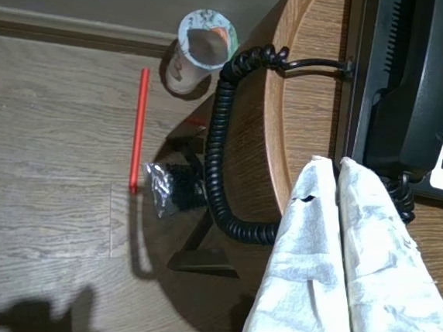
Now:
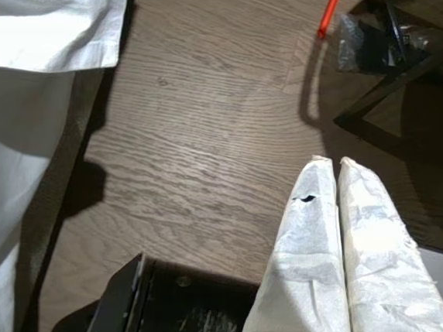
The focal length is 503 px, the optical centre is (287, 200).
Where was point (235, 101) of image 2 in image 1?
[64, 284]
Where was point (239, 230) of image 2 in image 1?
out of view
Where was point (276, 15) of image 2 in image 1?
[83, 185]
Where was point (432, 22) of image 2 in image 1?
hidden
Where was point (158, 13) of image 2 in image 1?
out of view
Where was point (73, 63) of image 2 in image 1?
out of view
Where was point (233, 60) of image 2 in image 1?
[51, 244]
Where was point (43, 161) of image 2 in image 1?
out of view
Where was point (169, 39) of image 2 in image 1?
out of view
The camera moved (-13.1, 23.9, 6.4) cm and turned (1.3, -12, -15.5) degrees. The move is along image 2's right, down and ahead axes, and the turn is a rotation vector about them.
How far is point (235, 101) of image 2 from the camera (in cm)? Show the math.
Same point in image 1: (64, 284)
Lens distortion: small
Without the rotation = (64, 284) rotated by (-1.3, 12, 15.5) degrees = (165, 244)
Parallax in y = 244 - 101 = 143 px
Pixels from centre = 244 - 200 = 44 px
Depth = (focal length * move down - pixels from centre * move ahead) / parallax = (503 * 23.9 - 44 * 6.4) / 143 = (12021.7 - 281.6) / 143 = 11740.1 / 143 = 82.1 cm
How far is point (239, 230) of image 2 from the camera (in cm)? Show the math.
Same point in image 1: out of view, so can't triangulate
Depth ~ 81.5 cm
